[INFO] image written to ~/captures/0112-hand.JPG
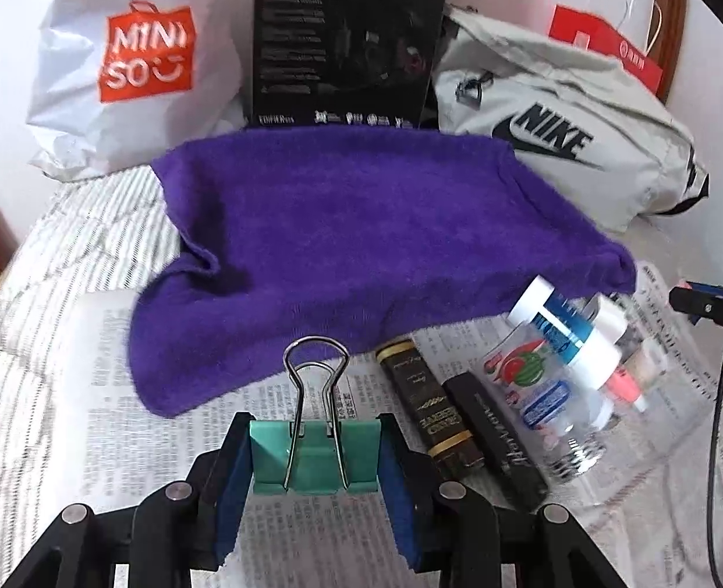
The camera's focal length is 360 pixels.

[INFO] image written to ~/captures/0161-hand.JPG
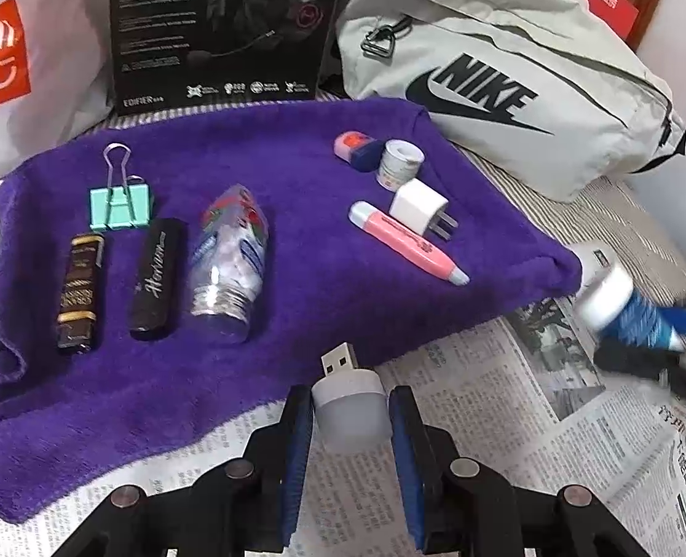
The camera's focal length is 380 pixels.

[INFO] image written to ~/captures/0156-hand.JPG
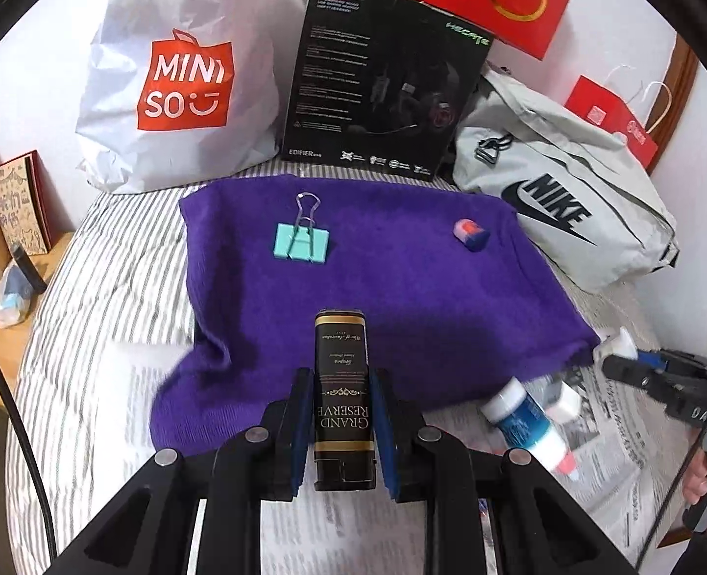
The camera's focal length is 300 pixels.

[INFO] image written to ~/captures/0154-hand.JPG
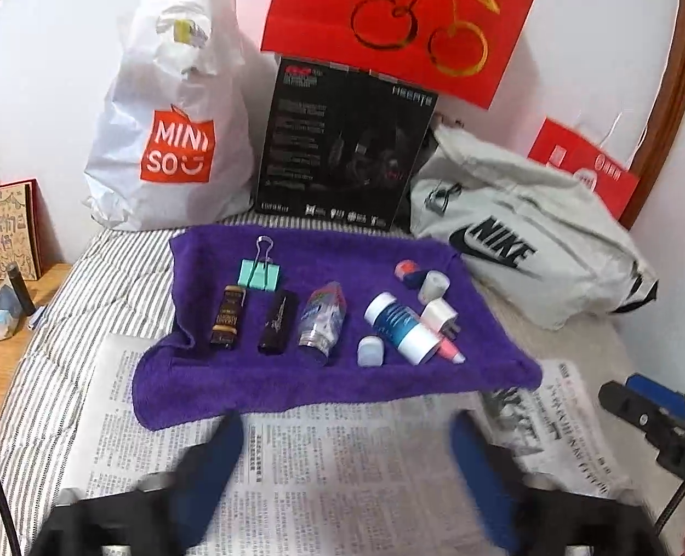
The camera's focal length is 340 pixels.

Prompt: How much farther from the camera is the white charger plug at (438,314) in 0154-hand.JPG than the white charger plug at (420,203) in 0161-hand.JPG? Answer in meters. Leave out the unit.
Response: 0.107

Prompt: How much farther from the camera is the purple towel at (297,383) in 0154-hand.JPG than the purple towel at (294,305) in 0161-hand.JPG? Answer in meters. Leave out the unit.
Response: 0.040

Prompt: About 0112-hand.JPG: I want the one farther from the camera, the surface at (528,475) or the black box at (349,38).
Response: black box at (349,38)

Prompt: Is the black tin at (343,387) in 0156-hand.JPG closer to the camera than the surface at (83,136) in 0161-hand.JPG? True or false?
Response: true

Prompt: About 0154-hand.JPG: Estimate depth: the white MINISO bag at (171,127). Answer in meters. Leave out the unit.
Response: 0.316

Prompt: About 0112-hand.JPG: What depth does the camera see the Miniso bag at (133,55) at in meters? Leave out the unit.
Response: 0.207

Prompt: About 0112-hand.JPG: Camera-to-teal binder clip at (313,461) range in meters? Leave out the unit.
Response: 0.101

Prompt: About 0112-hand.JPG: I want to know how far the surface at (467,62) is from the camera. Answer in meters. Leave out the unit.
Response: 0.368

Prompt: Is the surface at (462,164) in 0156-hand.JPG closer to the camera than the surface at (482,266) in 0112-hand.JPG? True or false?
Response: false

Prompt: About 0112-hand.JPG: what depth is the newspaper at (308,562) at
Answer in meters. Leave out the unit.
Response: 0.110

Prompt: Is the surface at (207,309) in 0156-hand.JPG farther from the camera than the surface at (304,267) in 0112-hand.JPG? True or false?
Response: false

